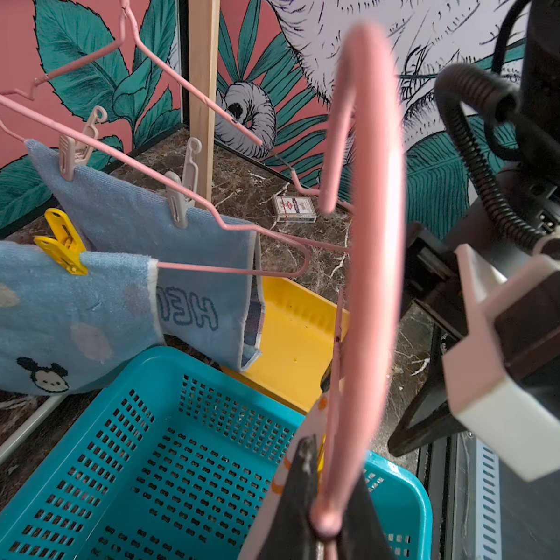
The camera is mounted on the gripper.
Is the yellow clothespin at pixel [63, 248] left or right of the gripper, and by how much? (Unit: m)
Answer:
Left: 0.179 m
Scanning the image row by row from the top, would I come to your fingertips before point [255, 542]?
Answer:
Yes
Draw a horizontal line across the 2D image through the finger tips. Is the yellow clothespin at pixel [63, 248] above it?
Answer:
Yes
